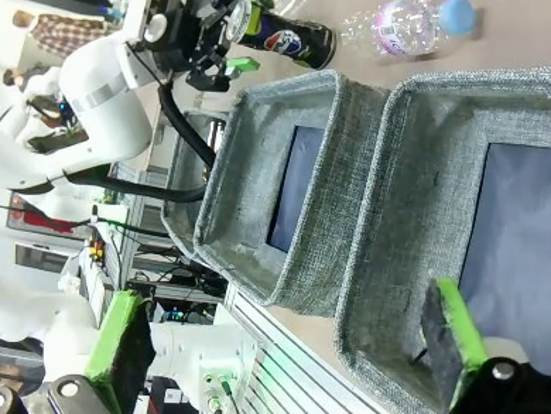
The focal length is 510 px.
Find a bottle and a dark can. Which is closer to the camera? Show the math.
Bottle: pixel (413, 26), depth ~ 43.4 cm
Dark can: pixel (305, 43), depth ~ 64.1 cm
Depths: 43.4 < 64.1
Answer: bottle
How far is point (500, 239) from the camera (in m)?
0.348
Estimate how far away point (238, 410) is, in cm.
91.4
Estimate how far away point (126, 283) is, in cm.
227.9
